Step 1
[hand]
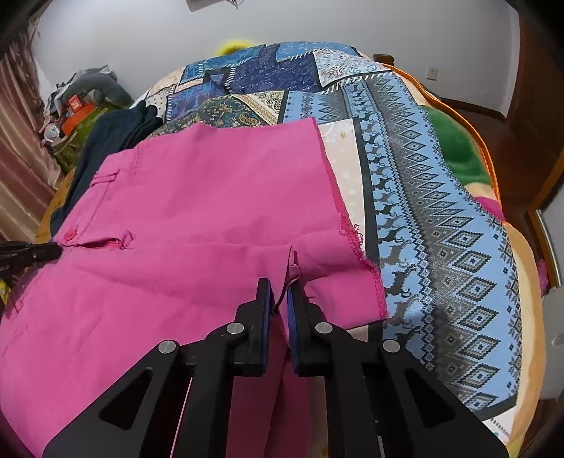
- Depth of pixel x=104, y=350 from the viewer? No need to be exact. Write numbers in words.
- Four inches
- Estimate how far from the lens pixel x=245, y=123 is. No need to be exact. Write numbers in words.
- Ten inches
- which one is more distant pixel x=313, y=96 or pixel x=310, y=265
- Pixel x=313, y=96
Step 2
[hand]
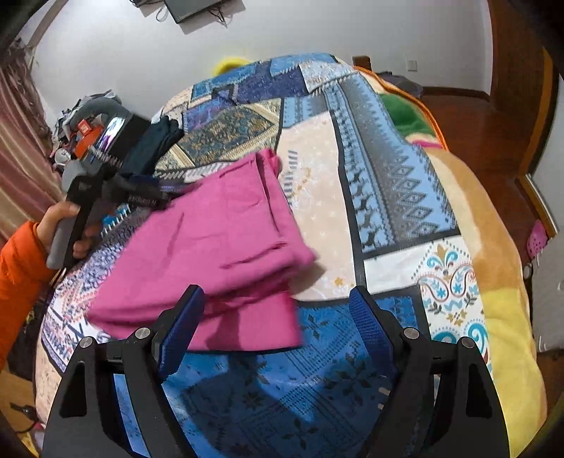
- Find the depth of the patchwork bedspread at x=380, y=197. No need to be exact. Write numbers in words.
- Seven inches
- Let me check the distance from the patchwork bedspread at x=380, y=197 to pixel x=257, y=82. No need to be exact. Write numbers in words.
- Twenty-two inches
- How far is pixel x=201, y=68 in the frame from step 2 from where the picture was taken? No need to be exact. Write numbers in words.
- Forty-three inches
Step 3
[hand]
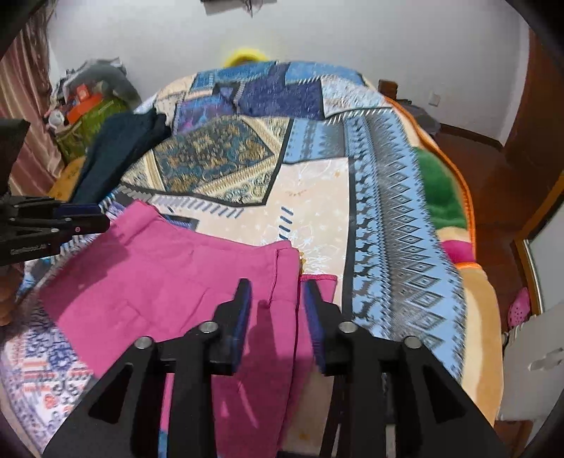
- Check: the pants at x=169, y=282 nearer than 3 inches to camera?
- No
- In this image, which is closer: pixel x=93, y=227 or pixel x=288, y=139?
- Pixel x=93, y=227
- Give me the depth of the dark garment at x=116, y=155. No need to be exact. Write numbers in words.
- Twelve inches
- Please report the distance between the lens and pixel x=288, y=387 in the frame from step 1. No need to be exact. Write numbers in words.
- Four inches
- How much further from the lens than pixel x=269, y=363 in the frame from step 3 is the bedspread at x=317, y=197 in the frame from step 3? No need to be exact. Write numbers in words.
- Four inches
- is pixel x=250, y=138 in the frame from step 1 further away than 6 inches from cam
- Yes
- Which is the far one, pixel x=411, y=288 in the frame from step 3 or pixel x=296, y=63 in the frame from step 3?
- Pixel x=296, y=63 in the frame from step 3
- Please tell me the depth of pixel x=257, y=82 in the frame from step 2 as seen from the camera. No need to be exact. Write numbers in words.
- Twenty inches
